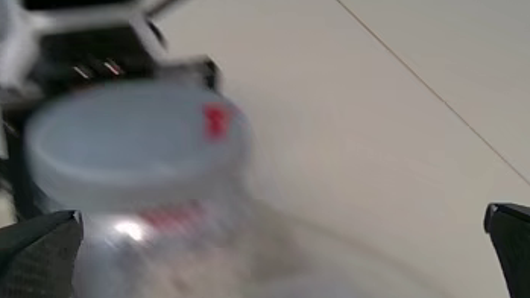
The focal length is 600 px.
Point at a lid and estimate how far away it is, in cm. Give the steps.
Location: (117, 148)
Opposite edges: (28, 159), (247, 131)
Size in pixels = sqrt((247 - 28)^2 + (159 - 131)^2) = 221 px
True size ≈ 5.1 cm
Depth = focal length * true size / size in pixels = 600 * 5.1 / 221 = 13.8 cm
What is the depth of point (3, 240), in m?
0.082
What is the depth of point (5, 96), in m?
0.206
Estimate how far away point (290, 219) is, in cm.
39.4
